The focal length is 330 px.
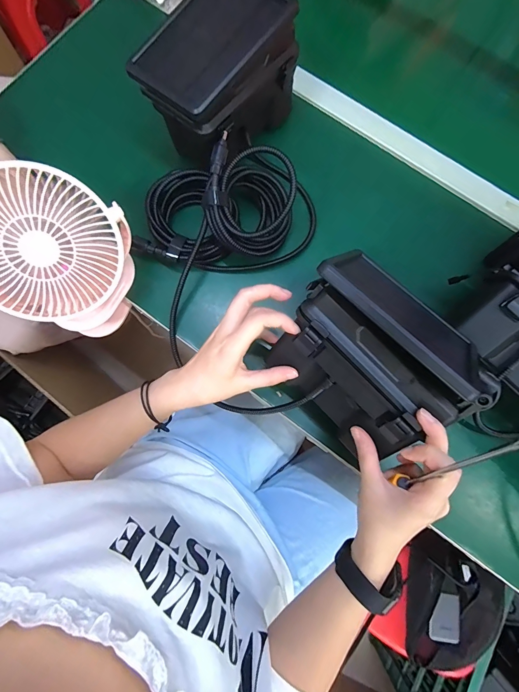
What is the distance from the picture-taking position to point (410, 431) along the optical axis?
289mm

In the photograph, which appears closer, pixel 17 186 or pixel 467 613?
pixel 17 186

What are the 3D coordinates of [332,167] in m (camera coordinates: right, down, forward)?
(0.115, -0.281, 0.515)

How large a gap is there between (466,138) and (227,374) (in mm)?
1019

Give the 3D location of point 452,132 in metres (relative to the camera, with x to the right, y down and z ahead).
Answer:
(0.530, -0.586, 0.897)

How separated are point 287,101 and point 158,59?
17.5 cm

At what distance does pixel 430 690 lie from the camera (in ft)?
2.246

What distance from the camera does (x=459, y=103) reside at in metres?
0.846

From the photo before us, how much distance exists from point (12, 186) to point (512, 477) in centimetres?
62.7

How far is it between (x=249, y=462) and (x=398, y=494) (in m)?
0.285

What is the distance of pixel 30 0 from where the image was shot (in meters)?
1.000

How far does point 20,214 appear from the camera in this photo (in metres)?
0.309

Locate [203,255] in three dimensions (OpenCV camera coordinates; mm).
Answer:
(-71, -116, 419)

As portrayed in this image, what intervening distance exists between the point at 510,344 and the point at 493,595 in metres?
0.506

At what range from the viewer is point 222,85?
33.5 cm

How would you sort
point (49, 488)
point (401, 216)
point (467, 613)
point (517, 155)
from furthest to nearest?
point (517, 155) → point (467, 613) → point (401, 216) → point (49, 488)

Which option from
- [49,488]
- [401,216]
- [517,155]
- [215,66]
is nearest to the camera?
[49,488]

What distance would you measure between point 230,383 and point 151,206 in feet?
0.844

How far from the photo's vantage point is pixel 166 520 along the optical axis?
35.9 centimetres

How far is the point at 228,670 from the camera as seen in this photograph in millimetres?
258

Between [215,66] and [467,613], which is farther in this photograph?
[467,613]

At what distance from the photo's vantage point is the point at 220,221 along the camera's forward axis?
0.387 meters

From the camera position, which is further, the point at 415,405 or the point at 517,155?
the point at 517,155
